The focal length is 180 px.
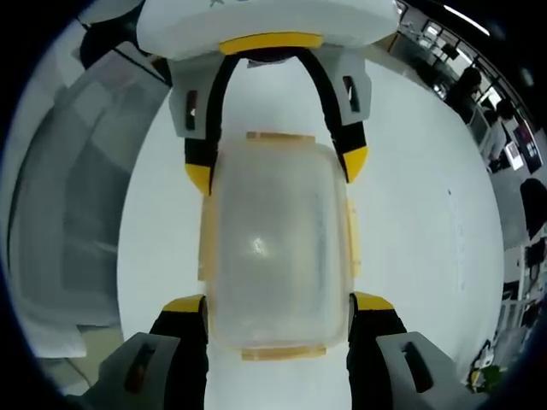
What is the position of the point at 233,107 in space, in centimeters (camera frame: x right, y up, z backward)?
(-6.7, 16.2, -24.5)

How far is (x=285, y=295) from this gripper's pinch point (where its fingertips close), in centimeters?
2.1

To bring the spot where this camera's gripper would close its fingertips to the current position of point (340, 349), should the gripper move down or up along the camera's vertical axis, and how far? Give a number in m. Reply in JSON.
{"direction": "down", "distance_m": 0.111}

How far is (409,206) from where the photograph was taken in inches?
8.90

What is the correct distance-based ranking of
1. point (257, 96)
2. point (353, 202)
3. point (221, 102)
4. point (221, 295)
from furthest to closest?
1. point (257, 96)
2. point (353, 202)
3. point (221, 295)
4. point (221, 102)

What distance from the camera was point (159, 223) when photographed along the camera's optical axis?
0.18 metres

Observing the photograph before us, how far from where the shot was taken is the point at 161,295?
0.16 meters

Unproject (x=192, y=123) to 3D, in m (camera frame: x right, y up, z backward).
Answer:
(-0.053, 0.055, -0.097)

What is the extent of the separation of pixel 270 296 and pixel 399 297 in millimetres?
183

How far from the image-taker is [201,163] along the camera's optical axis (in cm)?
12.1

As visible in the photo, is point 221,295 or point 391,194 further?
point 391,194

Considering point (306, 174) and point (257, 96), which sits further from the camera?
point (257, 96)

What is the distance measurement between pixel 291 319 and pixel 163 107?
364 millimetres

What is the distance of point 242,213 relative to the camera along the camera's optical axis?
0.509 ft

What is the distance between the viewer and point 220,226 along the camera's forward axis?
14.8 cm

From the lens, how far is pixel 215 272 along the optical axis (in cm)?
13.7

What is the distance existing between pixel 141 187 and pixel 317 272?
236 mm

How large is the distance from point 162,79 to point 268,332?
0.45 m

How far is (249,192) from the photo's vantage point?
0.525 ft

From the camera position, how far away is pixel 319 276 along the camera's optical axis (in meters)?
0.15

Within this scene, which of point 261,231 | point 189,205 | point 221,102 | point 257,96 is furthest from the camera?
point 257,96

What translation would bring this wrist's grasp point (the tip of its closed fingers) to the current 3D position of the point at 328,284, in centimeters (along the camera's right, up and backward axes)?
(3.5, -1.0, -1.7)

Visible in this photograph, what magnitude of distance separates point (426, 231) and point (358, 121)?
243 millimetres

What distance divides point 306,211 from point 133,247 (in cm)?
20.7

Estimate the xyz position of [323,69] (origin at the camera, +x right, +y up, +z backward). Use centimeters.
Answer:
(2.5, 7.6, -7.3)

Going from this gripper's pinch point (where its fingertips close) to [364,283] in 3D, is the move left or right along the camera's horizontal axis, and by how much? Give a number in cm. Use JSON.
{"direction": "right", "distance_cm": 9.4}

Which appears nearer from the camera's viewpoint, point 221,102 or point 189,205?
point 221,102
